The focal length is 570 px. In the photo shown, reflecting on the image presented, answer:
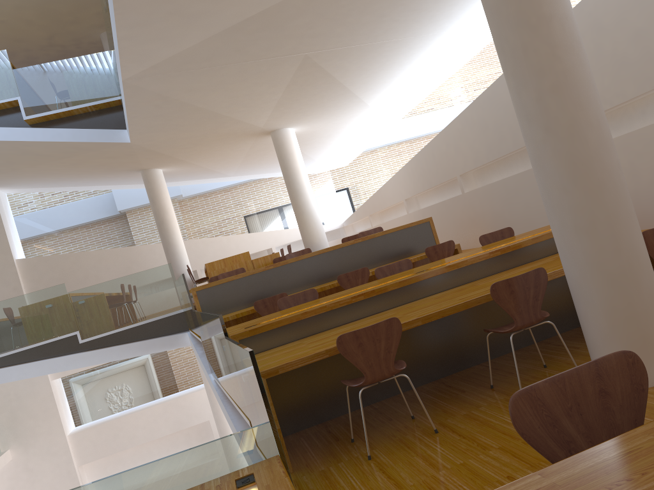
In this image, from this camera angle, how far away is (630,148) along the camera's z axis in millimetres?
4915

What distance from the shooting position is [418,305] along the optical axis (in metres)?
3.99

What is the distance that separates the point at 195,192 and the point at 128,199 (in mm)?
1576

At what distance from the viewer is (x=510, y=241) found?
4815 mm

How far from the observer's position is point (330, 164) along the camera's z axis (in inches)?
564

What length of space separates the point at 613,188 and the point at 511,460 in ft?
4.81

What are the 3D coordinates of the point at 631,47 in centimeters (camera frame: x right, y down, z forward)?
(248, -161, 460)

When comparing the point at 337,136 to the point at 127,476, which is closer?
the point at 127,476

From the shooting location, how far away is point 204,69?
624cm

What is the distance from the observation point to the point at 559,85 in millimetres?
2929

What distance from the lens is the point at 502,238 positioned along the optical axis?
5.66 metres

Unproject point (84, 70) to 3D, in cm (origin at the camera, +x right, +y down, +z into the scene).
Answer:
(-388, -280, 907)

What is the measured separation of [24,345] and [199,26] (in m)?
5.96

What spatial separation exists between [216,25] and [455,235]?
4.85m

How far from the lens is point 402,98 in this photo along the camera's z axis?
9256 millimetres

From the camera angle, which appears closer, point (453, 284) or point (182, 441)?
point (453, 284)

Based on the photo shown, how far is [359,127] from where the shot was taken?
35.7 ft

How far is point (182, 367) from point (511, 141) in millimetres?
9848

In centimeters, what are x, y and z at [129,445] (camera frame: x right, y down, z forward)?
(-451, 458, 1291)

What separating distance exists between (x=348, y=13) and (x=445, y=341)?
3396mm

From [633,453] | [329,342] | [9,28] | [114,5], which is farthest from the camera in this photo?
[9,28]

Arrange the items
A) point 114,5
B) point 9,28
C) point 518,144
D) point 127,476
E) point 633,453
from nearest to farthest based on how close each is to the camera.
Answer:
point 633,453 < point 127,476 < point 114,5 < point 518,144 < point 9,28

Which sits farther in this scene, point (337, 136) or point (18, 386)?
point (18, 386)
